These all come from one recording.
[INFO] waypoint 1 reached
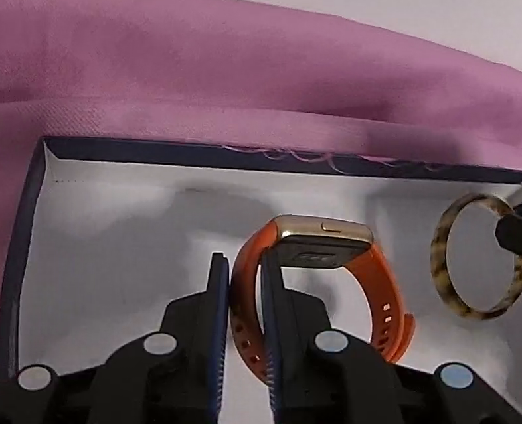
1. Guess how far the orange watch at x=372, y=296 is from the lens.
15.3 cm
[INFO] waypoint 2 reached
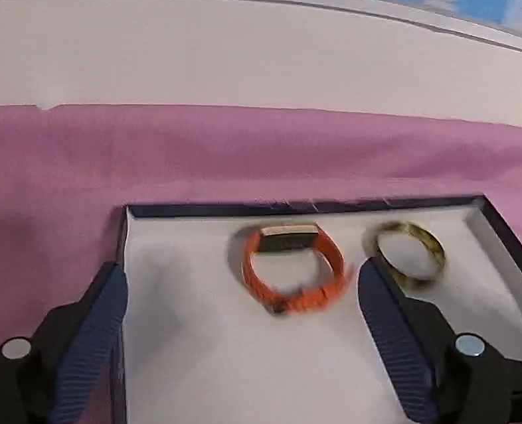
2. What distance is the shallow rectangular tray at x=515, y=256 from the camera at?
28.9 cm
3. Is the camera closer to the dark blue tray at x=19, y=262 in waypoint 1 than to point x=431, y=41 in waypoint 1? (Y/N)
Y
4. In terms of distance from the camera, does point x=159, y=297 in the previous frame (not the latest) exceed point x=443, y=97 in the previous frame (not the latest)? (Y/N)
N
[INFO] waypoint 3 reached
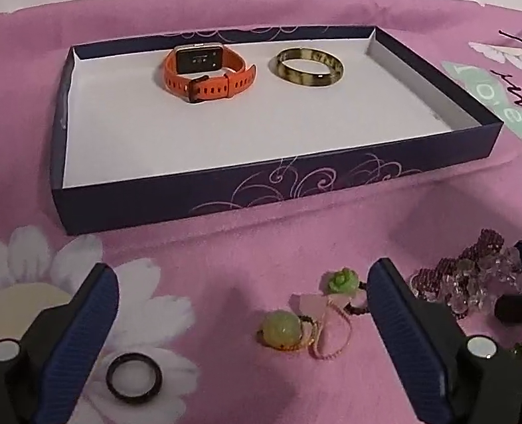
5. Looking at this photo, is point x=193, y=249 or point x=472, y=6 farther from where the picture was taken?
point x=472, y=6
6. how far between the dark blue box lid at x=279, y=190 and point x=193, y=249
5.7 cm
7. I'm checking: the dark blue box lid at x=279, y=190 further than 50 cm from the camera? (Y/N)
N
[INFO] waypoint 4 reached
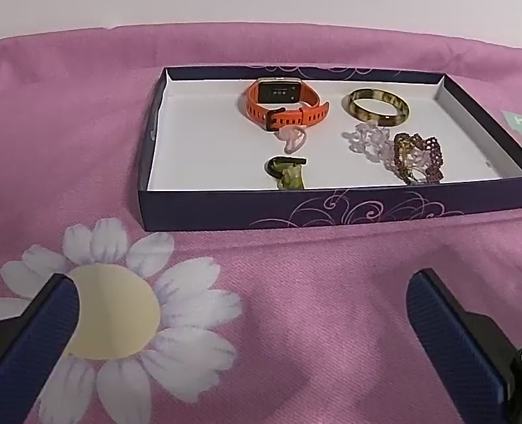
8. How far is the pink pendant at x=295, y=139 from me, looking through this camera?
32.3 cm
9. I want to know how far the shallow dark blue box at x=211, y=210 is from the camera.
23.9 cm
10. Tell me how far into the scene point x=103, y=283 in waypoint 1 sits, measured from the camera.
15.6 cm
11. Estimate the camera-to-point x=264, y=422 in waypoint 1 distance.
14.6 cm
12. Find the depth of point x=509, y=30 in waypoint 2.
33.7 cm
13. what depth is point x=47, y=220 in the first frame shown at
15.6 cm
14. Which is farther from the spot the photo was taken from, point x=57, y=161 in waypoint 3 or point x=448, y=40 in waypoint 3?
point x=448, y=40 in waypoint 3
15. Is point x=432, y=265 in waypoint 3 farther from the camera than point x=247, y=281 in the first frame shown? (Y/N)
Y
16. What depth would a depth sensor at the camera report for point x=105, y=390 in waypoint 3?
14.3 cm
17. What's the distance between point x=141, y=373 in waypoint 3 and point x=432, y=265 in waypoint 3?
15.2 cm
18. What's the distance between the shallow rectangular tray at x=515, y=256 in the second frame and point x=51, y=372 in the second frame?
33.1 cm
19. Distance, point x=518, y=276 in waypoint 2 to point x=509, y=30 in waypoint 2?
24.9 cm
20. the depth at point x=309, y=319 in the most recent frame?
20.8 cm
